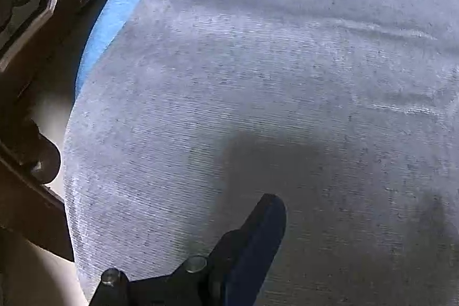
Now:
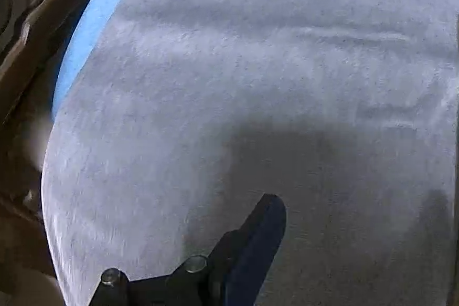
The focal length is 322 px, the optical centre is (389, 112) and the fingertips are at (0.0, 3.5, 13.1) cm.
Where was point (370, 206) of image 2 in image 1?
[383, 195]
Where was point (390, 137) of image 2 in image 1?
[413, 121]
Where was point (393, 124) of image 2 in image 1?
[416, 110]
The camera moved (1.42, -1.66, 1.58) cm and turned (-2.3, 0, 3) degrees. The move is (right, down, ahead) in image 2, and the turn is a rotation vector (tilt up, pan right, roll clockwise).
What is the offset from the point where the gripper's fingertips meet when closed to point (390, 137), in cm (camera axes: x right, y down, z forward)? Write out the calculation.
In image 1: (413, 121)
Lens distortion: small
Without the rotation = (413, 121) rotated by (2.3, 0, -3) degrees = (413, 107)
Disparity in y = 107 − 137 = -30 px
Pixels from centre = 107 − 112 = -5 px
Depth = (focal length × move down − pixels from centre × move ahead) ÷ disparity = (322 × (-1.66) − (-5) × 1.58) ÷ (-30) = (-534.52 − (-7.9)) ÷ (-30) = -526.62 ÷ (-30) = 17.6 cm
Right of the camera = (x − centre x) × depth ÷ focal length = (390 − 389) × 17.6 ÷ 322 = 0.1 cm
Down from the camera = (y − centre y) × depth ÷ focal length = (137 − 112) × 17.6 ÷ 322 = 1.4 cm
Offset = (right, down, depth) − fingertips = (0.1, 1.4, 17.6) − (0.0, 3.5, 13.1) = (0.1, -2.1, 4.5) cm
Would the fingertips close on that exact spot? no
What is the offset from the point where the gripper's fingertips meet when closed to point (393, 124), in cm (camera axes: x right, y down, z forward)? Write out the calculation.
In image 1: (416, 110)
Lens distortion: small
Without the rotation = (416, 110) rotated by (2.3, 0, -3) degrees = (416, 96)
Disparity in y = 96 − 124 = -28 px
Pixels from centre = 96 − 112 = -16 px
Depth = (focal length × move down − pixels from centre × move ahead) ÷ disparity = (322 × (-1.66) − (-16) × 1.58) ÷ (-28) = (-534.52 − (-25.28)) ÷ (-28) = -509.24 ÷ (-28) = 18.2 cm
Right of the camera = (x − centre x) × depth ÷ focal length = (393 − 389) × 18.2 ÷ 322 = 0.2 cm
Down from the camera = (y − centre y) × depth ÷ focal length = (124 − 112) × 18.2 ÷ 322 = 0.7 cm
Offset = (right, down, depth) − fingertips = (0.2, 0.7, 18.2) − (0.0, 3.5, 13.1) = (0.2, -2.8, 5.1) cm
Would the fingertips close on that exact spot? no
